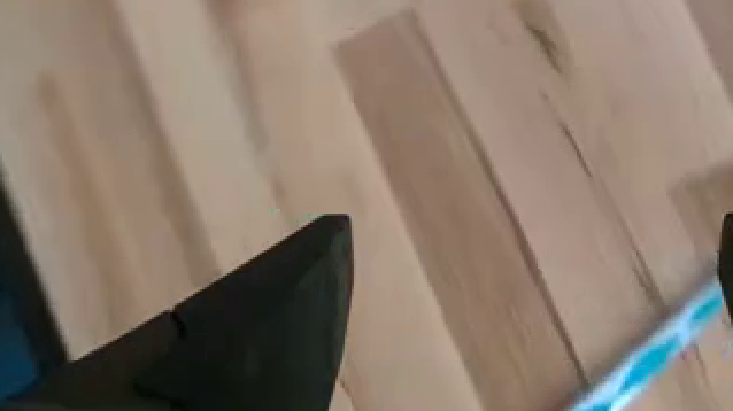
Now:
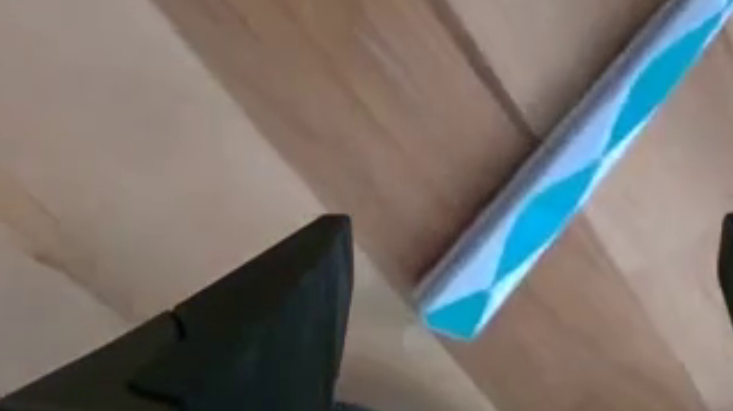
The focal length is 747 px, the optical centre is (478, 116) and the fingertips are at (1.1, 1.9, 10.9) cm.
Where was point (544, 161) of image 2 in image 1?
[589, 395]
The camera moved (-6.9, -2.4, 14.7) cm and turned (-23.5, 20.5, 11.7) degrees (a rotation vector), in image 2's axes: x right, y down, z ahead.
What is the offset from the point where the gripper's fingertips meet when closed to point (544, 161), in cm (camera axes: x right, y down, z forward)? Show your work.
Match in image 1: (589, 395)
Lens distortion: small
Corrected for the turn = (589, 395) rotated by (23.5, -20.5, -11.7) degrees = (339, 77)
Disparity in x = 339 − 544 = -205 px
Pixels from centre = 339 − 478 = -139 px
Depth = (focal length × move right − pixels from centre × move ahead) / disparity = (747 × (-6.9) − (-139) × 14.7) / (-205) = (-5154.3 − (-2043.3)) / (-205) = -3111 / (-205) = 15.2 cm
Right of the camera = (x − centre x) × depth / focal length = (544 − 478) × 15.2 / 747 = 1.3 cm
Down from the camera = (y − centre y) × depth / focal length = (161 − 116) × 15.2 / 747 = 0.9 cm
From the fingertips = (right, down, depth) − fingertips = (1.3, 0.9, 15.2) − (1.1, 1.9, 10.9) = (0.2, -1.0, 4.3) cm
Would closing now pinch that exact spot? no
